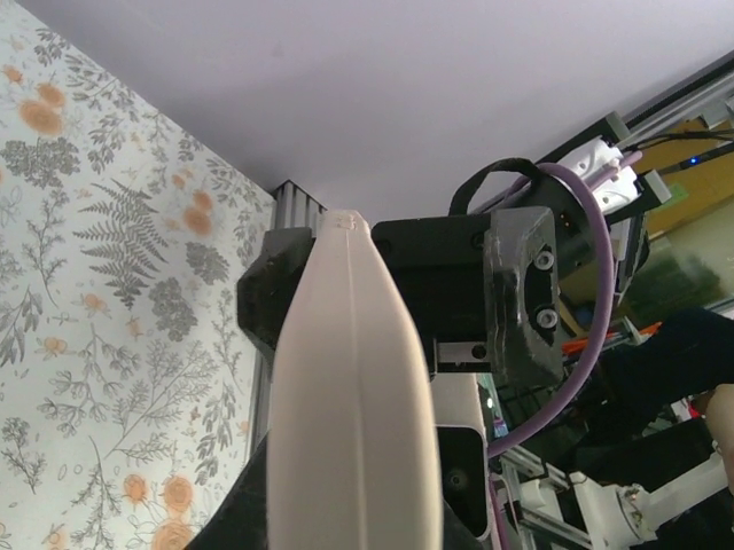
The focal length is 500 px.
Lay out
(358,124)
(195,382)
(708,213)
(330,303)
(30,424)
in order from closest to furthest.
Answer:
(330,303)
(30,424)
(195,382)
(358,124)
(708,213)

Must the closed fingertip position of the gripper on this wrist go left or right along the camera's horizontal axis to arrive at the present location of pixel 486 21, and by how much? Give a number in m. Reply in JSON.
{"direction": "right", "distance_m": 0.162}

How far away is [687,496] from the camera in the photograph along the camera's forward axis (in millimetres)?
996

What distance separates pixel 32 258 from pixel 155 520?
24.3cm

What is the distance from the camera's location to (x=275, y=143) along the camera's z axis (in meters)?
0.764

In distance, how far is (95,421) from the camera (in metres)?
0.380

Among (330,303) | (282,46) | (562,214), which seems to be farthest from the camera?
(282,46)

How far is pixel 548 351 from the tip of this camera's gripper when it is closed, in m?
0.107

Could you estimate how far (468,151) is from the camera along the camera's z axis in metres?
0.810

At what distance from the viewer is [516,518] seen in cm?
86.2

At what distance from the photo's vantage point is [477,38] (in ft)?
2.214

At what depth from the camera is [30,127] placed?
0.464 m

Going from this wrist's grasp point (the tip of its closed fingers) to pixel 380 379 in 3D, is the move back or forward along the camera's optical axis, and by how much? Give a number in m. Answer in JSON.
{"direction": "back", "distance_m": 0.028}

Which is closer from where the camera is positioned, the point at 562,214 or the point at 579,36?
the point at 562,214

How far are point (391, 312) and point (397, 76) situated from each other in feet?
2.271

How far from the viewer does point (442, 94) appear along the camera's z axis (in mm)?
730

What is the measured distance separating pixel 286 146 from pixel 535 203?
557 mm

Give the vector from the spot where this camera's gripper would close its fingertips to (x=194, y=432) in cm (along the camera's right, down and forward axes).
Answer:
(-15.4, 11.2, 35.4)

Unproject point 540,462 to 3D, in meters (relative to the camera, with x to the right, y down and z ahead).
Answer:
(0.341, 0.371, 1.012)

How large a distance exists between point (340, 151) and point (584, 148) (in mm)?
419

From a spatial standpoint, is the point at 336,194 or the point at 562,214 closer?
the point at 562,214

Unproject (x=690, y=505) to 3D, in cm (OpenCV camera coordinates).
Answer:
(61.2, 43.9, 99.4)

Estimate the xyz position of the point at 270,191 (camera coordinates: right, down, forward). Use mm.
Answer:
(-165, -141, 830)

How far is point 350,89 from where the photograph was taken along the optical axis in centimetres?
71.1

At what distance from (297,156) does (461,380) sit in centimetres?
62.8

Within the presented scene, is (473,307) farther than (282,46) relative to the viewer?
No

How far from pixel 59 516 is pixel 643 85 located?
865 millimetres
